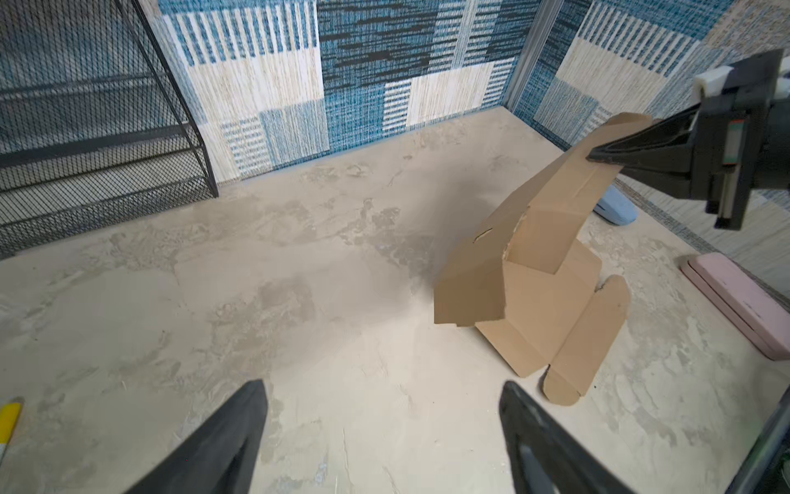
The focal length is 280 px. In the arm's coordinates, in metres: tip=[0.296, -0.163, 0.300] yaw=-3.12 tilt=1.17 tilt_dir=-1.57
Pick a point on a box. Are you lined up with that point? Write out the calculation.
Box: at (542, 299)
Where the gripper would land if it went straight down: (363, 461)
Offset right in the image ≈ 0.259 m
Offset up in the image ≈ 0.175 m
Image right, in the arm's axes = (cos(yaw), sin(yaw)) = (cos(-3.12), sin(-3.12)) = (-1.000, -0.022)
Image up, in the arm's axes = (-sin(yaw), cos(yaw)) = (0.022, -1.000)
Move = offset right · image right + offset up · image up = 0.259 · (-1.000, -0.022) + 0.175 · (0.022, -1.000) = (-0.255, -0.181) m
Goal = tip + move = (0.296, -0.163) + (-0.255, -0.181) = (0.041, -0.344) m
Distance to move = √((-0.255)² + (-0.181)²) = 0.313 m
Lined up (within 0.02 m)? 0.313 ≥ 0.02, so no
